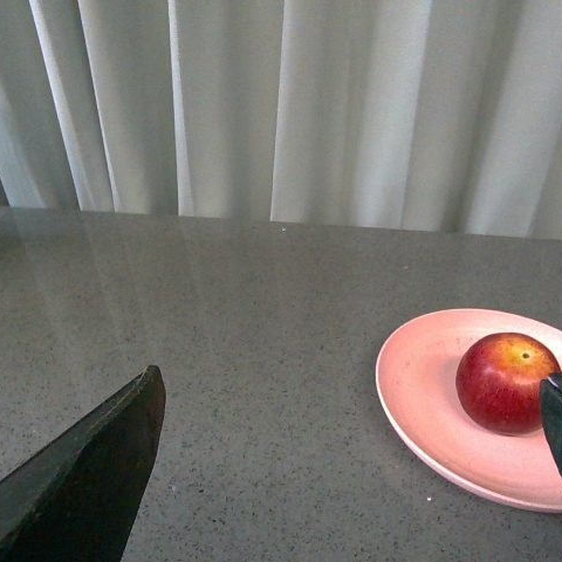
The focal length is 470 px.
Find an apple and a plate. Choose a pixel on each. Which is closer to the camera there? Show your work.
Apple: at (505, 365), depth ≈ 35.4 cm
Plate: at (437, 416), depth ≈ 40.0 cm
Compare the depths: 35.4 < 40.0
Closer: apple
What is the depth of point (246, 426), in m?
0.395
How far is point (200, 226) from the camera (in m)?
0.745
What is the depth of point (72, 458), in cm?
7.1
